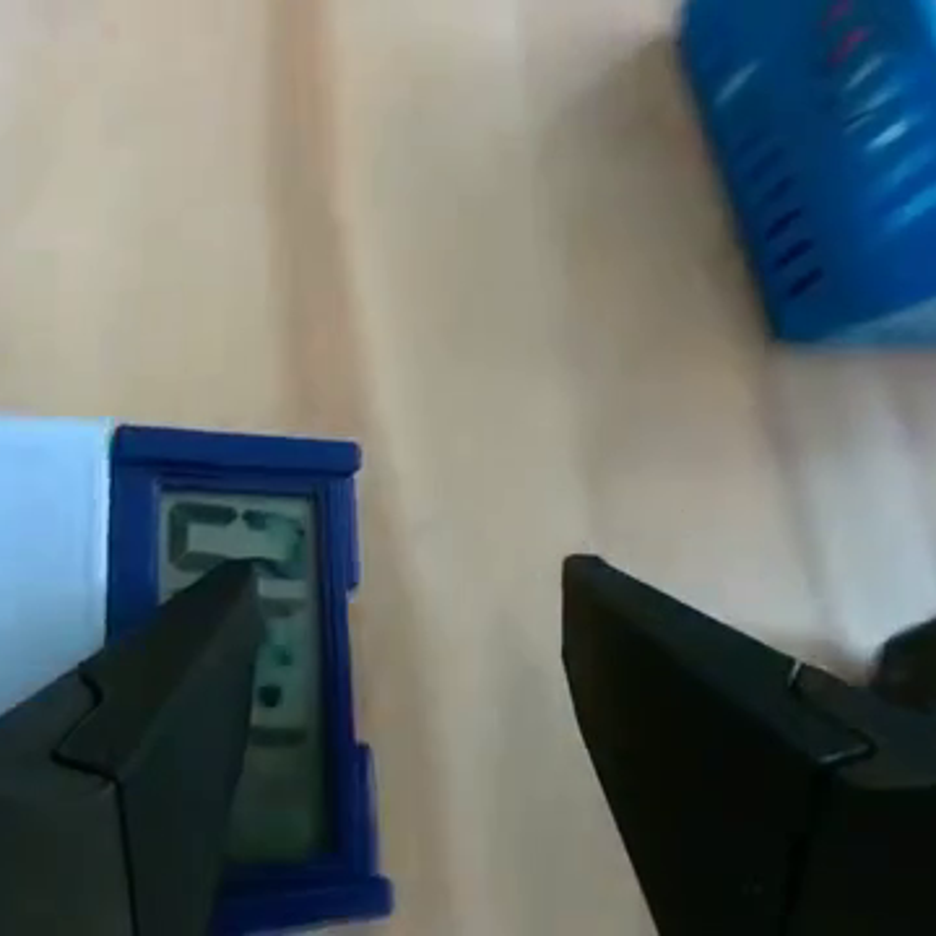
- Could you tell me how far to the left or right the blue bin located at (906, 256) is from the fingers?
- Probably 89 mm to the right.
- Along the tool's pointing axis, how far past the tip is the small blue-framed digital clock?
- 6 mm in the pointing direction.
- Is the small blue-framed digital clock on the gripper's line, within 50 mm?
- Yes.
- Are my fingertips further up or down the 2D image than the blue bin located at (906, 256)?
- The fingertips are further down in the 2D image.
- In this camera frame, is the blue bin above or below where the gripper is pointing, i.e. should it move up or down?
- Up, in its own frame.
